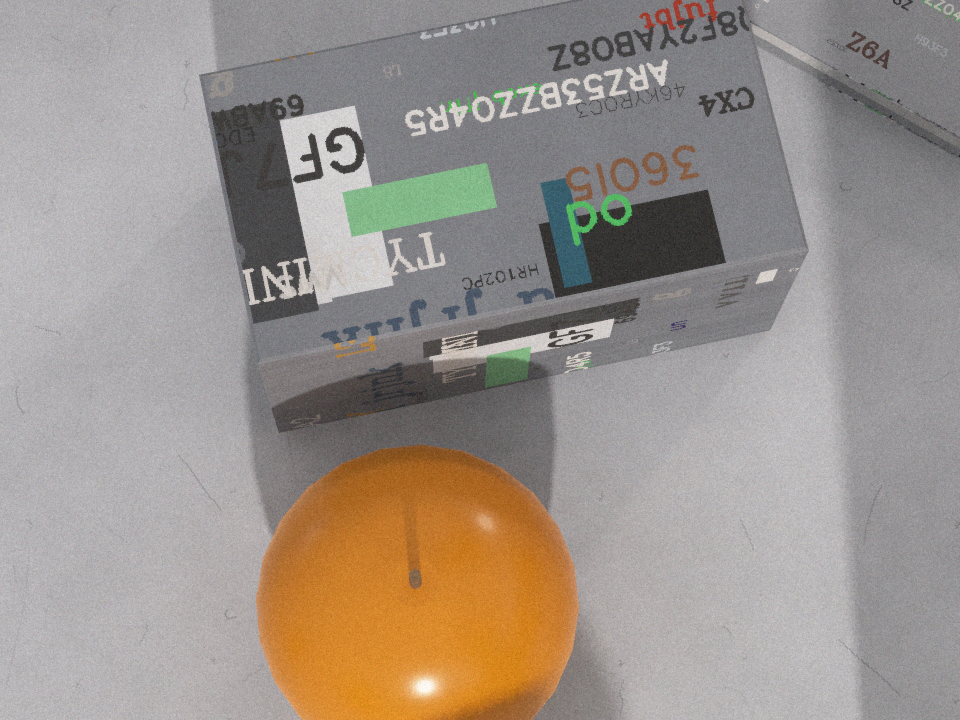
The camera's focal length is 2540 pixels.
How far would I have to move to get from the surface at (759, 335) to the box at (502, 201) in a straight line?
9.5 centimetres

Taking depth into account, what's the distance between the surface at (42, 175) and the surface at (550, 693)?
18.0 centimetres

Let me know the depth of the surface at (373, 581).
52.8 centimetres

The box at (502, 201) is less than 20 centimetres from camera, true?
no

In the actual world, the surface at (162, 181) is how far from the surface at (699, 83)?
14.2 centimetres

